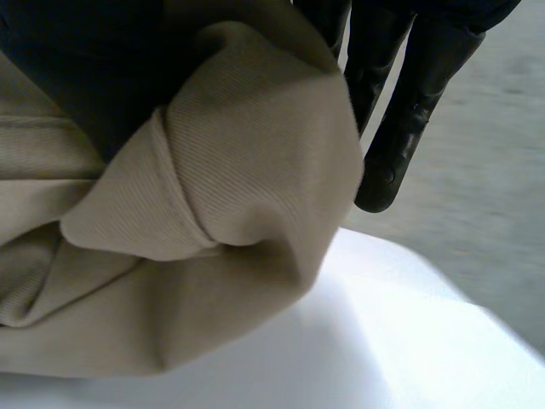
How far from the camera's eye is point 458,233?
0.487 m

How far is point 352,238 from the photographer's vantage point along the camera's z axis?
0.447 m

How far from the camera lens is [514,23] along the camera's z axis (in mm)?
422

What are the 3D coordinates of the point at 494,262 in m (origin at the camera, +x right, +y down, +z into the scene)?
(0.336, 0.091, 0.498)

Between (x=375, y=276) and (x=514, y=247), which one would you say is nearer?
(x=375, y=276)

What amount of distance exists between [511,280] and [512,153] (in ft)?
0.636

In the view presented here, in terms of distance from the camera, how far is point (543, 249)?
0.491 meters

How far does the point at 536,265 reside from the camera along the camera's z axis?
0.497 metres

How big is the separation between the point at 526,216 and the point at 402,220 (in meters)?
0.180

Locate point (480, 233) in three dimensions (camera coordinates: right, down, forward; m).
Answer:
(0.309, 0.047, 0.487)

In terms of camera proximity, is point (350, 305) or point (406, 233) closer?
point (350, 305)

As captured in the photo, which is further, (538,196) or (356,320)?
(538,196)

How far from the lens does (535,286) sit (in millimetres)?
506

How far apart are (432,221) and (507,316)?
20.6 centimetres

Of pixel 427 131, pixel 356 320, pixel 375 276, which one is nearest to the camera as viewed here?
pixel 356 320

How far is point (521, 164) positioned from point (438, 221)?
5.31 inches

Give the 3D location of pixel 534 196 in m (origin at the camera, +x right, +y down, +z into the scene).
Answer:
(0.377, -0.008, 0.473)

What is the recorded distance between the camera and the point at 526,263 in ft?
1.631

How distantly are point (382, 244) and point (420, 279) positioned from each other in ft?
0.344

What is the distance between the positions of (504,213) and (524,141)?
10.3cm

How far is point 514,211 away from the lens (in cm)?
47.9

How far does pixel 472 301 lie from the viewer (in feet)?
1.678

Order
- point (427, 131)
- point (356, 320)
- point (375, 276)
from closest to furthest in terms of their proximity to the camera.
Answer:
point (356, 320), point (375, 276), point (427, 131)
